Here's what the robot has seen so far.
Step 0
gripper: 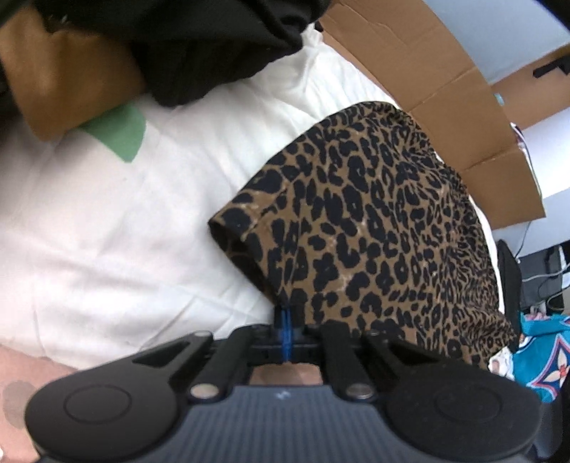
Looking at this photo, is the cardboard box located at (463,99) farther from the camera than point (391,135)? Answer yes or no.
yes

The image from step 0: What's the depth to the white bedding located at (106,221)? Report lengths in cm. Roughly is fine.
around 11 cm

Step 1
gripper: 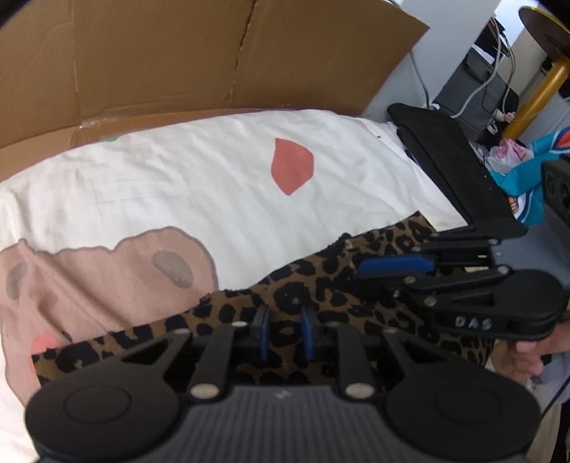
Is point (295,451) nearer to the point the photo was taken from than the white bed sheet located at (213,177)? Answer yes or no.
yes

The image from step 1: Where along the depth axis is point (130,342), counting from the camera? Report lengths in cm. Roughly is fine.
around 13 cm

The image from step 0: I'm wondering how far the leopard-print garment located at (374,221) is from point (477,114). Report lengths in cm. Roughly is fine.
around 51 cm

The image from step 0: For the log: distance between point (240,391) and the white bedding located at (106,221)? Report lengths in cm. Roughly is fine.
around 10 cm

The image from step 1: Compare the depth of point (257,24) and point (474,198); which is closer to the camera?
point (257,24)

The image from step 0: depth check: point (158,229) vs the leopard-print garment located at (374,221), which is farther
the leopard-print garment located at (374,221)

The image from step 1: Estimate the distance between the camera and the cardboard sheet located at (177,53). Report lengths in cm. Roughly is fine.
around 22 cm

